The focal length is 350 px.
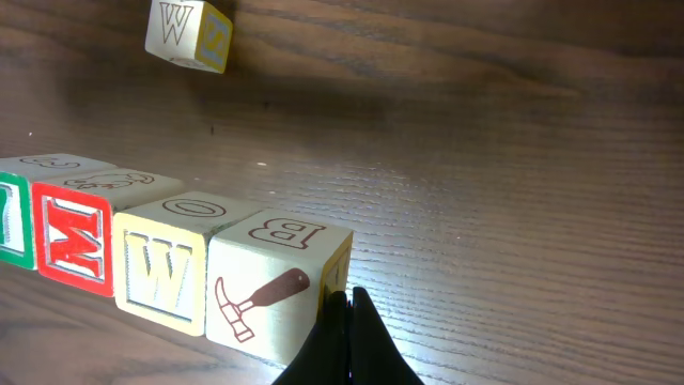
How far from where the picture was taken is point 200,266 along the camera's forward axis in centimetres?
9.1

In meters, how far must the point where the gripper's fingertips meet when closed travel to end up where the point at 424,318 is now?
0.112

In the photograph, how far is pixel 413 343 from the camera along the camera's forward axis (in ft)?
0.630

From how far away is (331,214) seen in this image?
0.645 feet

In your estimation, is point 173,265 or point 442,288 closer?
point 173,265

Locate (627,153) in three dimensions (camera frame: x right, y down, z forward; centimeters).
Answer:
(13.9, -1.8, 16.5)

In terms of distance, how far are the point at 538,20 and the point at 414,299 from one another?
0.156 metres

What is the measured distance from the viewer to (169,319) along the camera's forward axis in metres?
0.098

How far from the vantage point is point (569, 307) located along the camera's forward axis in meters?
0.175

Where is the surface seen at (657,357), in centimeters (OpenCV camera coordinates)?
(15.6, 8.1, 16.8)

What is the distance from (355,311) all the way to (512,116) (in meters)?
0.144

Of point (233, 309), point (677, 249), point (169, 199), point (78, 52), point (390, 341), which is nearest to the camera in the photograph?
point (390, 341)

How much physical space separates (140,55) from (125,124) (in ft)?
0.146

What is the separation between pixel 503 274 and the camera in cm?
18.0

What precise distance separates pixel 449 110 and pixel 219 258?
0.140m

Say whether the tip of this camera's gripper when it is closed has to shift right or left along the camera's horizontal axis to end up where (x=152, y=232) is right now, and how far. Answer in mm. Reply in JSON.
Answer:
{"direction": "left", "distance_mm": 51}

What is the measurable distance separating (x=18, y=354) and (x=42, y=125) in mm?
170

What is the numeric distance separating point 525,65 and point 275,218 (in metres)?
0.146

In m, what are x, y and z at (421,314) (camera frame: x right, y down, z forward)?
(0.046, 0.068, 0.190)

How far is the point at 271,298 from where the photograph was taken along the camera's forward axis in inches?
3.40

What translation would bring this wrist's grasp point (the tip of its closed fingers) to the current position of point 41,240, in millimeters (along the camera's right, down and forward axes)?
(-95, -19, 15)

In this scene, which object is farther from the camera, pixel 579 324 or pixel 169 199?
pixel 579 324

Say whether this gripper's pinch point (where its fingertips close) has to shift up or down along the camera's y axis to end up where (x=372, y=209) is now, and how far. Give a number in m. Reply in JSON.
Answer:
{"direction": "up", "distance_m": 0.025}

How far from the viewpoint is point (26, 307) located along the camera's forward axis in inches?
9.83

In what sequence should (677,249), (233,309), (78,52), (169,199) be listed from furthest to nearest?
(78,52) > (677,249) > (169,199) > (233,309)

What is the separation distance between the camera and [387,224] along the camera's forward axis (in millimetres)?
190

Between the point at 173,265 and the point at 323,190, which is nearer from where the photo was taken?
the point at 173,265
